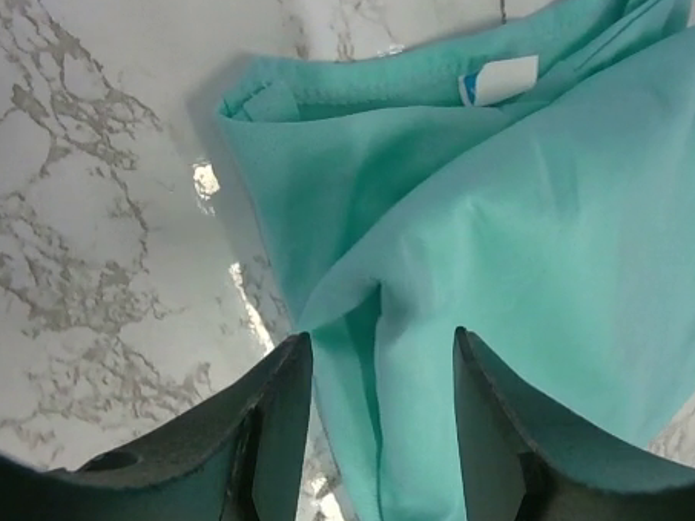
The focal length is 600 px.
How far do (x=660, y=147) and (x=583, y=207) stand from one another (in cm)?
5.3

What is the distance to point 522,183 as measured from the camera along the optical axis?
17.6 centimetres

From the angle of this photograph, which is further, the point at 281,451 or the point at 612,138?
the point at 612,138

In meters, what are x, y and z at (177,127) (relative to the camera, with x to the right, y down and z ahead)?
(-0.047, -0.037, 0.171)

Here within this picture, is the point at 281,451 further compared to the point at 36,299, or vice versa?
the point at 36,299

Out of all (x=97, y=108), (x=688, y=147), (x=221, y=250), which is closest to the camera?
(x=97, y=108)

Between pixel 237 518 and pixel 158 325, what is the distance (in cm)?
11.2

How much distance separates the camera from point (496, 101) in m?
0.214

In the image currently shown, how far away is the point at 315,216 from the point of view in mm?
186

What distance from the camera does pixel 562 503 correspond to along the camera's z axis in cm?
5.7

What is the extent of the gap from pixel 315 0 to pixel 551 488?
0.529 ft

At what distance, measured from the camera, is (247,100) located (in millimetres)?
176

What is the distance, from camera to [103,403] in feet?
0.585

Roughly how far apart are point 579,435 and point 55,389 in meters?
0.144

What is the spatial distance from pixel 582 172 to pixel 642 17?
0.321 ft

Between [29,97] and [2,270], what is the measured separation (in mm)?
44

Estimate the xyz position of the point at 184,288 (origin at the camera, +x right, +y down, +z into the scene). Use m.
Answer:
(-0.048, 0.009, 0.183)

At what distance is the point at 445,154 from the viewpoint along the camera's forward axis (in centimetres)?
19.8

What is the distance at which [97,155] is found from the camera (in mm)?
162

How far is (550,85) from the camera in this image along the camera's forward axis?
22.3 cm

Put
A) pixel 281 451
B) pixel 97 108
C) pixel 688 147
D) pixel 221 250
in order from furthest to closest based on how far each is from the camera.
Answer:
pixel 688 147 > pixel 221 250 > pixel 97 108 > pixel 281 451

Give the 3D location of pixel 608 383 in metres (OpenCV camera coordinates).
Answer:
(0.108, 0.051, 0.240)
